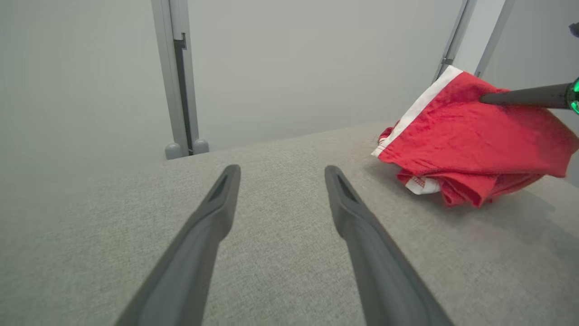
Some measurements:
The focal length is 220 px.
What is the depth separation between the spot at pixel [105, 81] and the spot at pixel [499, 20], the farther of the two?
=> 33.9 cm
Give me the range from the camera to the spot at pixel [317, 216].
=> 22.1 cm
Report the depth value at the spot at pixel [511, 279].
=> 18.2 cm
